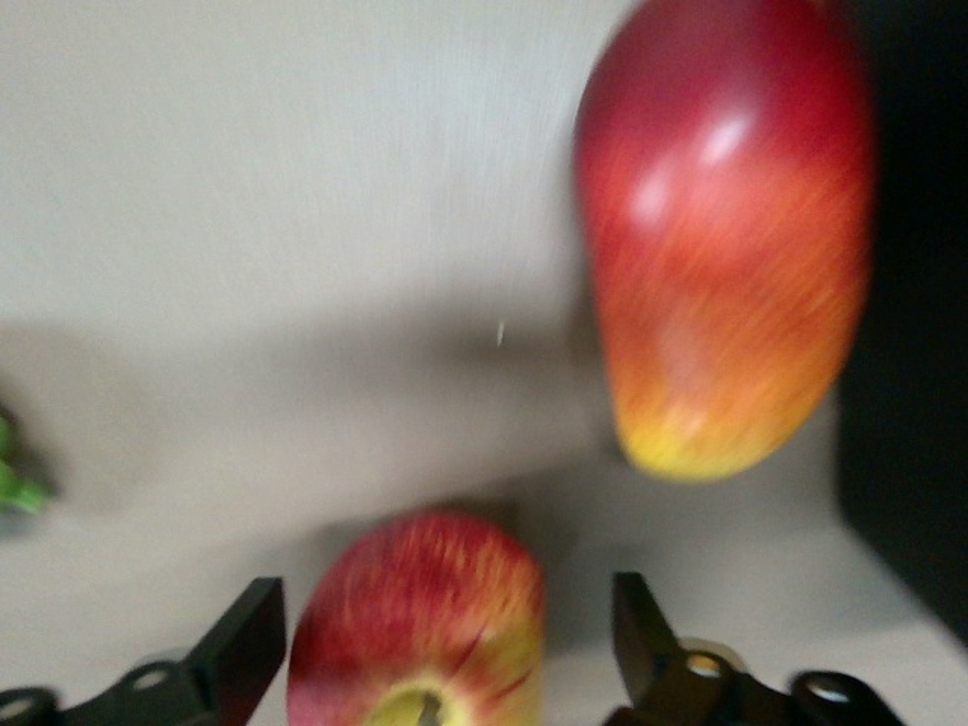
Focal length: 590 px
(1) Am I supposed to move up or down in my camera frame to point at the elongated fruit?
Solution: up
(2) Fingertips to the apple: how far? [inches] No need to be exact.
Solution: 1 inch
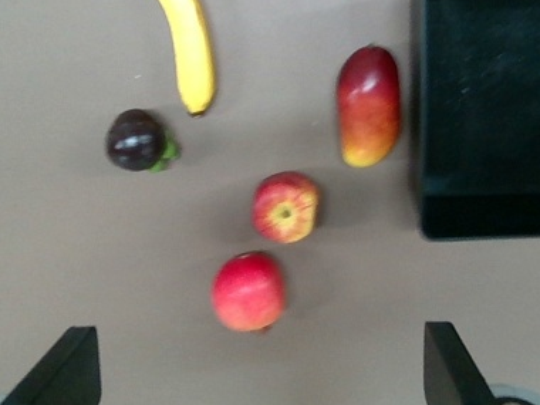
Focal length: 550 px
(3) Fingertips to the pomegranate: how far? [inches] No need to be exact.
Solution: 16 inches
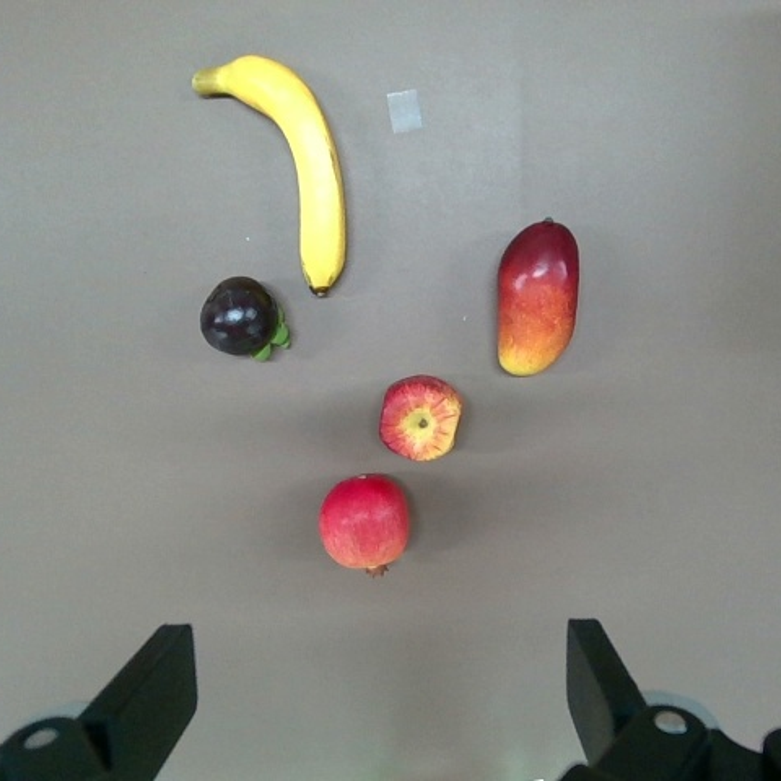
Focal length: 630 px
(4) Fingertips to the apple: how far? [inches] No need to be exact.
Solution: 13 inches
